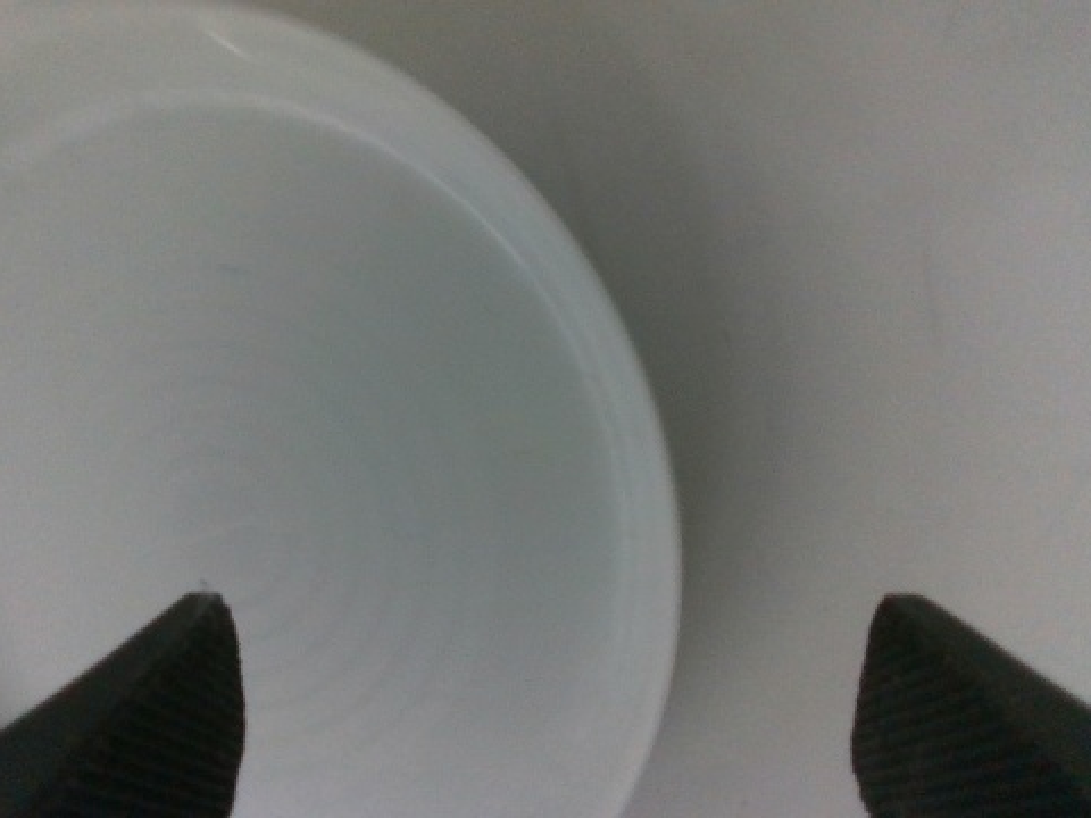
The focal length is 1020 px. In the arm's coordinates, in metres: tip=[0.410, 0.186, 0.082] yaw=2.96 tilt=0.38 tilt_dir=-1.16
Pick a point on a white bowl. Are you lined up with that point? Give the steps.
White bowl: pixel (219, 387)
Going straight down, the gripper lands at: (604, 578)
Offset right in the image ≈ -0.073 m
Offset up in the image ≈ 0.034 m
Image right, in the arm's axes = (cos(yaw), sin(yaw)) = (cos(2.96), sin(2.96)) = (-0.984, 0.181)
Image up, in the arm's axes = (-sin(yaw), cos(yaw)) = (-0.181, -0.984)
Move = offset right · image right + offset up · image up = -0.073 · (-0.984, 0.181) + 0.034 · (-0.181, -0.984) = (0.066, -0.047) m
New position = tip + move = (0.410, 0.186) + (0.066, -0.047) = (0.476, 0.139) m
Length of the move = √(0.066² + (-0.047)²) = 0.081 m
Lined up (within 0.02 m)? 0.081 ≥ 0.02, so no
